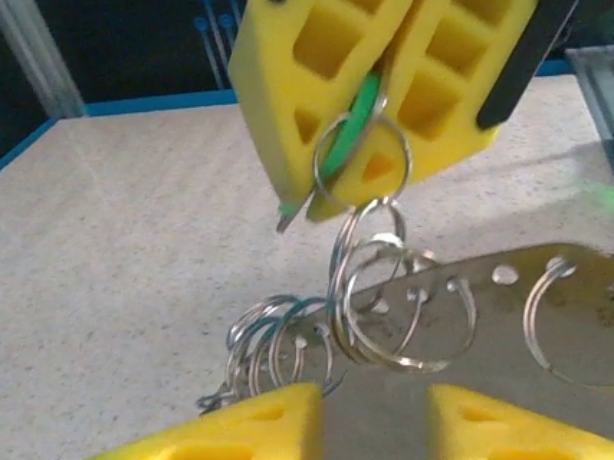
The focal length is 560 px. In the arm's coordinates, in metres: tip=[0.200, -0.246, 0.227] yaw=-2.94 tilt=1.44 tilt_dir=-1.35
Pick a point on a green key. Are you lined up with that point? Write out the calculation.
Green key: at (361, 115)
Where the gripper would land if it went straight down: below the picture
Error right in the picture: about 0.004 m
Error up in the picture: about 0.036 m
Picture right, in the arm's axes = (cos(yaw), sin(yaw)) = (cos(-2.94), sin(-2.94)) = (-0.980, -0.200)
Picture up, in the arm's axes = (-sin(yaw), cos(yaw)) = (0.200, -0.980)
Move = error right * picture right + error up * picture up = 0.004 * (-0.980, -0.200) + 0.036 * (0.200, -0.980) = (0.003, -0.036) m
Target = tip + move = (0.200, -0.246) + (0.003, -0.036) = (0.203, -0.282) m
Distance to move = sqrt(0.003^2 + (-0.036)^2) = 0.036 m
Lined up (within 0.02 m)? 0.036 >= 0.02, so no
